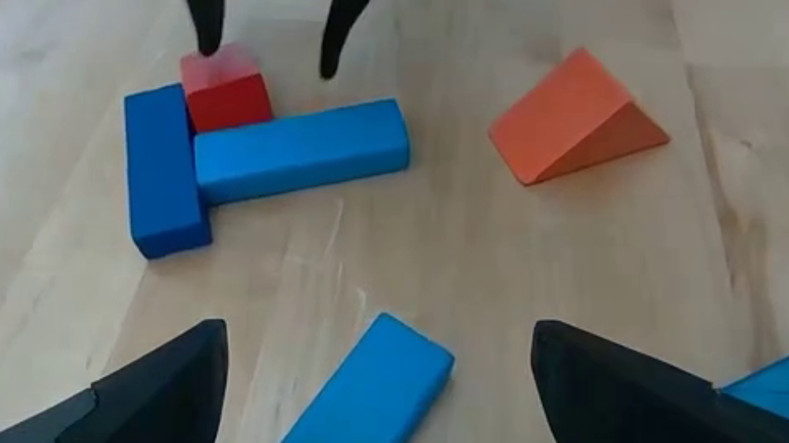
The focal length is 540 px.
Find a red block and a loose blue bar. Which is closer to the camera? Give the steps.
Red block: at (229, 98), depth ≈ 19.9 cm
Loose blue bar: at (333, 437), depth ≈ 13.7 cm
Depths: 13.7 < 19.9
Closer: loose blue bar
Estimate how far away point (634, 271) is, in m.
0.17
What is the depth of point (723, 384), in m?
0.15
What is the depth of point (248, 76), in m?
0.20
